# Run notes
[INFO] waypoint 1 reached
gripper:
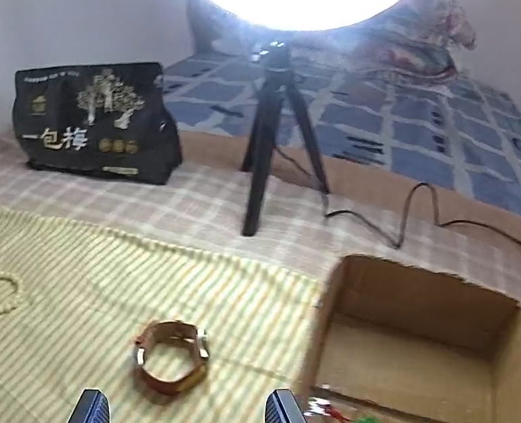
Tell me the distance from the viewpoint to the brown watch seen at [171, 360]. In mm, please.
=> 291 millimeters.
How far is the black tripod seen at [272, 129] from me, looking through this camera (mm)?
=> 423 millimeters.
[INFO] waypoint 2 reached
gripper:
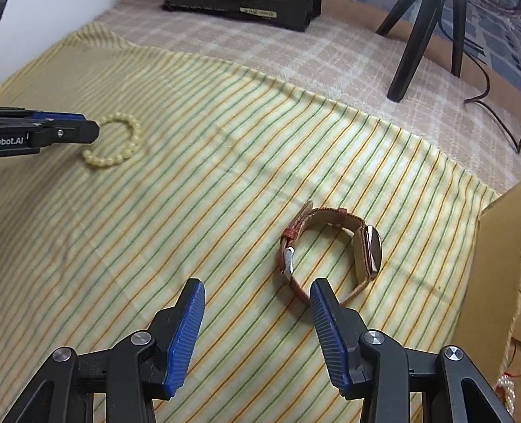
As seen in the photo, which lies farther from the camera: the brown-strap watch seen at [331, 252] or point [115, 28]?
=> Point [115, 28].
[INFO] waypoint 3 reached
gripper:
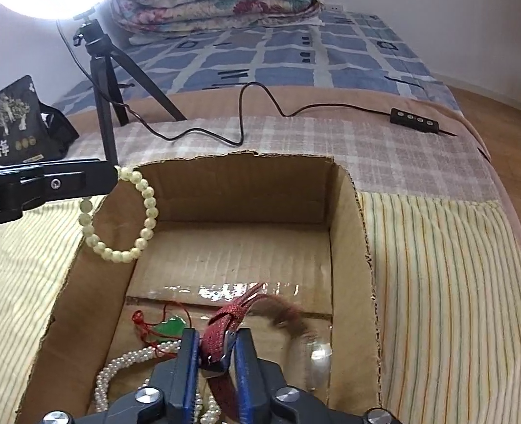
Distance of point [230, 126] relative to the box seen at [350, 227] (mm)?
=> 247 millimeters.
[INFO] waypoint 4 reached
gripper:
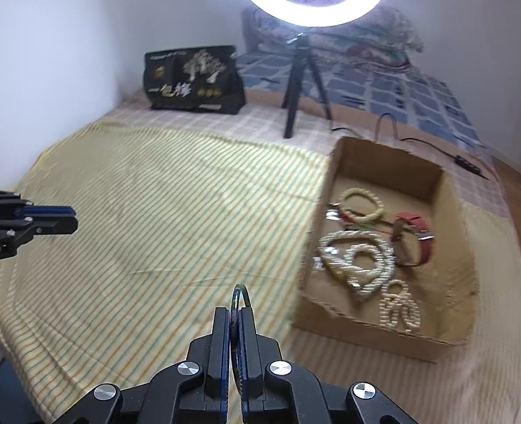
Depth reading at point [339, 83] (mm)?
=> 800 millimeters.
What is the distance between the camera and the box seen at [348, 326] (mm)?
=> 188 millimeters.
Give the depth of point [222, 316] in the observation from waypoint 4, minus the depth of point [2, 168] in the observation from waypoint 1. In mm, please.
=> -433 millimeters.
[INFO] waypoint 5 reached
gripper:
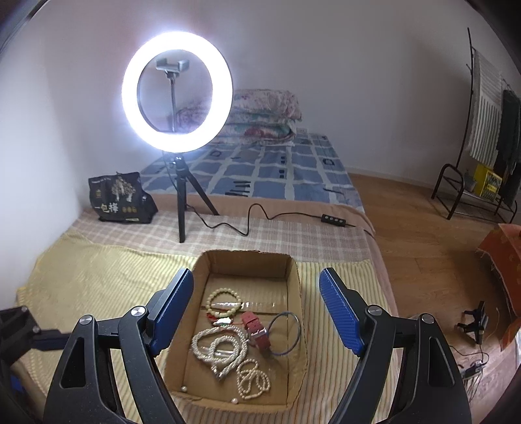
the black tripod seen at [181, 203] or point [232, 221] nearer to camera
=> The black tripod seen at [181, 203].
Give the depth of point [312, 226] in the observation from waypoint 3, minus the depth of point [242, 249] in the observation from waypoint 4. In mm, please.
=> -55 millimeters.
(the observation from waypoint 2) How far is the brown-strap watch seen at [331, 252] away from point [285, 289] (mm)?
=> 35 millimeters.
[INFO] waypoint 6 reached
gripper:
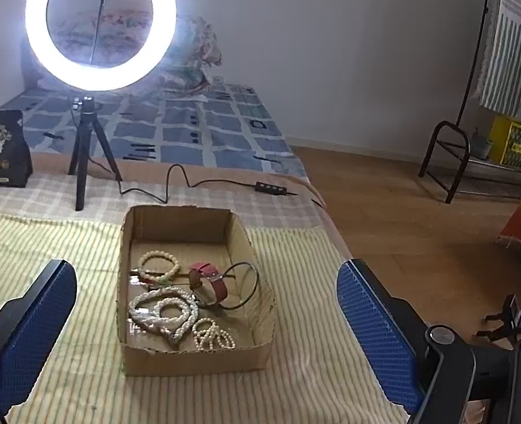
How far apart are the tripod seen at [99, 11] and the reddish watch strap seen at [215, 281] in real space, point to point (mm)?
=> 447 millimeters.
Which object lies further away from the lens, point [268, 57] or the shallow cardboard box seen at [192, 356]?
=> Point [268, 57].
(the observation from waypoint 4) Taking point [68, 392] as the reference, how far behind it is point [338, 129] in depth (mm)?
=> 339 millimeters.
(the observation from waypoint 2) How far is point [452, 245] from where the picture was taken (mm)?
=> 159 millimeters.
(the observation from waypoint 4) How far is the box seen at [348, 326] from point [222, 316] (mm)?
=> 127 millimeters.
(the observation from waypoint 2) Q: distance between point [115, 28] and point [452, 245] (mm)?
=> 478 millimeters.
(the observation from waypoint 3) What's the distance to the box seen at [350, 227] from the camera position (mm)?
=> 181 millimeters.
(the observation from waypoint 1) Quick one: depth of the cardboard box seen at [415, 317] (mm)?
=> 314 millimeters.
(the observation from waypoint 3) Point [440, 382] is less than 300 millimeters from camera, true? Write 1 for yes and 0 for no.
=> 1
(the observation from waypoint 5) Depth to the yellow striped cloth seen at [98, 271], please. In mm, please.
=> 367 millimeters.
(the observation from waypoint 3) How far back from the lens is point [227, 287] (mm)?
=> 208 millimeters.
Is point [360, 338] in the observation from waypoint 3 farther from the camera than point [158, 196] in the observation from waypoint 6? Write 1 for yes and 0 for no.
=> 0
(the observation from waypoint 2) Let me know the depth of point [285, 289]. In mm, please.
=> 153 millimeters.
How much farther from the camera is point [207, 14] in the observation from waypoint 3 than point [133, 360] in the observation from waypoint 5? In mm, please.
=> 824 millimeters.
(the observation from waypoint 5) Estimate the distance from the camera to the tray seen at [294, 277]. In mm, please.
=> 321 millimeters.
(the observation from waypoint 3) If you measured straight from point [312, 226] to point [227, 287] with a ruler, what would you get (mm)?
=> 83 millimeters.
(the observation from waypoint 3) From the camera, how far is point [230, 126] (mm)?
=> 376 millimeters.
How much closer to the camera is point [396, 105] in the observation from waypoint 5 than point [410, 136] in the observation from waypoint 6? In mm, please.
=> 985 millimeters.
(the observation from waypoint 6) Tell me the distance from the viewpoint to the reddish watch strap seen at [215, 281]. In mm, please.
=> 429 millimeters.
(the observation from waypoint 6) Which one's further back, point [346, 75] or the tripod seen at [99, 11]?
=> Point [346, 75].
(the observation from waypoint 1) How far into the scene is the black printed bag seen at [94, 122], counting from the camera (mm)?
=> 489 millimeters.
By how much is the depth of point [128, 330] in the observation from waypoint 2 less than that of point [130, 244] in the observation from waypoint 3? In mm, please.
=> 79 millimeters.
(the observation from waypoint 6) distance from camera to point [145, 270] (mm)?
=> 475 millimeters.
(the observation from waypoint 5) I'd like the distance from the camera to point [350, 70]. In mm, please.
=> 1064 millimeters.
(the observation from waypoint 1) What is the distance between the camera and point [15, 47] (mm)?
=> 604 millimeters.
